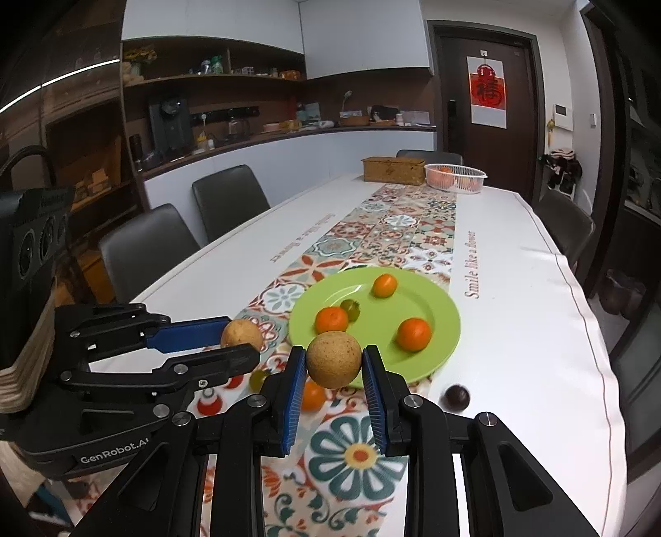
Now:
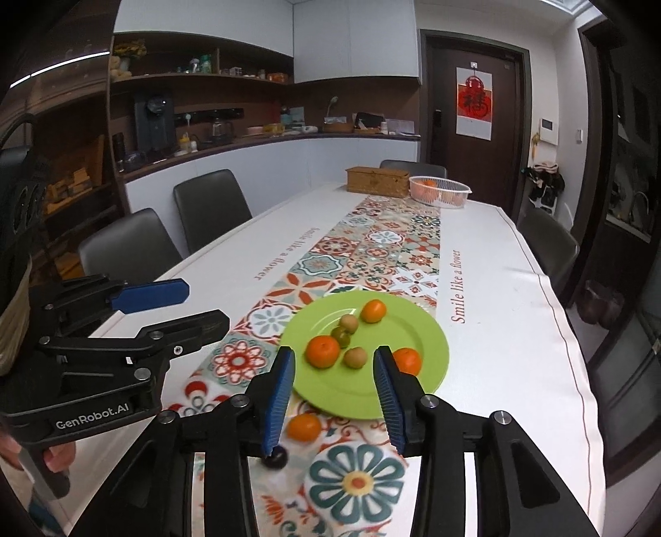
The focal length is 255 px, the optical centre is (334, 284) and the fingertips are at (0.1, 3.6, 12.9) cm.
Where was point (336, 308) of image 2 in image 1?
[347, 284]
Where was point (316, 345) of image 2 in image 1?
[325, 315]
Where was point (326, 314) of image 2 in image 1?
[337, 290]
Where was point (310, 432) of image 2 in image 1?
[315, 400]
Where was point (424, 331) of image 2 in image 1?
[436, 305]
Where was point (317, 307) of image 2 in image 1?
[329, 283]
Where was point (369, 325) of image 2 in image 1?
[380, 299]
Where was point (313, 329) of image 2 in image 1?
[323, 303]
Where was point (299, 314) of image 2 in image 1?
[310, 290]
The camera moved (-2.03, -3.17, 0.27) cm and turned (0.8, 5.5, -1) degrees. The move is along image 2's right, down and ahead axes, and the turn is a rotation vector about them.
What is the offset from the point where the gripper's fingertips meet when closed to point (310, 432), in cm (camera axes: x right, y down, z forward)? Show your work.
Match in image 1: (315, 400)
Lens distortion: too large to triangulate
Estimated depth ≈ 21.8 cm
Right of the camera ≈ -2.3 cm
Down from the camera ≈ 14.4 cm
Offset = (right, down, depth) - fingertips = (-2.3, 14.4, 21.8) - (0.1, 3.6, 12.9) = (-2.4, 10.8, 8.9) cm
Between the fingers? no
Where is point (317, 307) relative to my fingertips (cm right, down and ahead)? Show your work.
Match in image 1: (329, 283)
Lens distortion: small
With the camera's turn undone = (329, 283) rotated by (-0.8, -5.5, 1) degrees = (304, 286)
Disparity in y = 286 - 307 = -21 px
Pixels from centre = 286 - 284 = 2 px
Depth = (focal length × move down - pixels from centre × move ahead) / disparity = (255 × (-3.17) - 2 × 0.27) / (-21) = (-808.35 - 0.54) / (-21) = -808.89 / (-21) = 38.5 cm
Right of the camera ≈ -2.7 cm
Down from the camera ≈ 3.4 cm
Offset = (right, down, depth) - fingertips = (-2.7, 3.4, 38.5) - (0.1, 3.6, 12.9) = (-2.8, -0.2, 25.6) cm
Between the fingers? no
